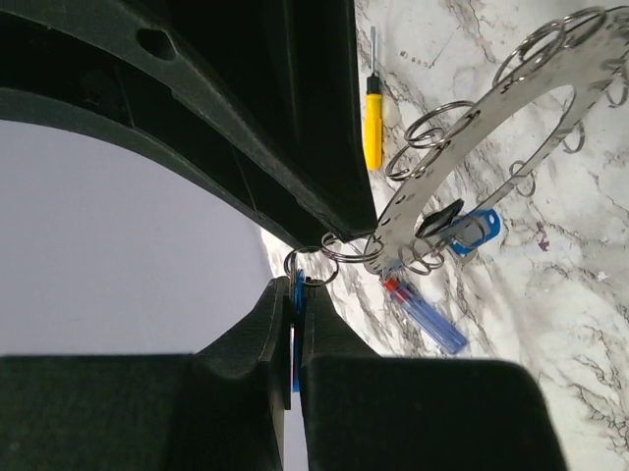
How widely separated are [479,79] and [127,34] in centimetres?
31.7

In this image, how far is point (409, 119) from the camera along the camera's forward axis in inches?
15.71

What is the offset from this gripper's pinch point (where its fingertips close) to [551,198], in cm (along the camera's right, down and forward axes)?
(19.4, -5.2, 15.6)

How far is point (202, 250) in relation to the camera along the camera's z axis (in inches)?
27.06

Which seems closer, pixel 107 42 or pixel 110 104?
pixel 107 42

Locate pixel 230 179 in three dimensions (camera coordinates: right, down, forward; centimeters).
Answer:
(-3.0, -2.1, 13.4)

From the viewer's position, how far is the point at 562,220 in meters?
0.302

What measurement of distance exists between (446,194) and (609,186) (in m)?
0.137

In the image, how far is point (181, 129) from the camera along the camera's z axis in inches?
4.99

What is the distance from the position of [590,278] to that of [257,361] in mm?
315

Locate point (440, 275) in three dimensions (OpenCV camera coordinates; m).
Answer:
(0.131, 0.037, 0.410)

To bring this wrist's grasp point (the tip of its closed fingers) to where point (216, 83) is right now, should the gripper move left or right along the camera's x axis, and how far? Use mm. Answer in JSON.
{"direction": "left", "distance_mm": 20}

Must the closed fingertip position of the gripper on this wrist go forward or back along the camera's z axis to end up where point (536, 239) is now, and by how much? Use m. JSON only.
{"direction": "forward", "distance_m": 0.172}

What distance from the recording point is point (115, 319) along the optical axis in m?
0.586

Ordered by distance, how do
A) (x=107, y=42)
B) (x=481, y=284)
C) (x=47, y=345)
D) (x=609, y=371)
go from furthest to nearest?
(x=47, y=345) > (x=481, y=284) > (x=609, y=371) > (x=107, y=42)

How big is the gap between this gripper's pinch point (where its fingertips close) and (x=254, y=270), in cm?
59.6

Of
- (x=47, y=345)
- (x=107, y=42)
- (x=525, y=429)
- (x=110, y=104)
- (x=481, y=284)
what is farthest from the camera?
(x=47, y=345)

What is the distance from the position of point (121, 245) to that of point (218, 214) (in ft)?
0.581

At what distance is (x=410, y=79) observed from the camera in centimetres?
38.7

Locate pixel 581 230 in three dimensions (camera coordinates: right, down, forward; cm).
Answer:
(20.2, -0.8, 29.2)

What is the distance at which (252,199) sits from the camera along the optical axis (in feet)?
0.446

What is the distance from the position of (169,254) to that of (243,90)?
59.7cm

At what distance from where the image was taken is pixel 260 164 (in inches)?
4.57

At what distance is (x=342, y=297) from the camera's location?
56.4 cm

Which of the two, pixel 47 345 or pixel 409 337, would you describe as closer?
pixel 409 337
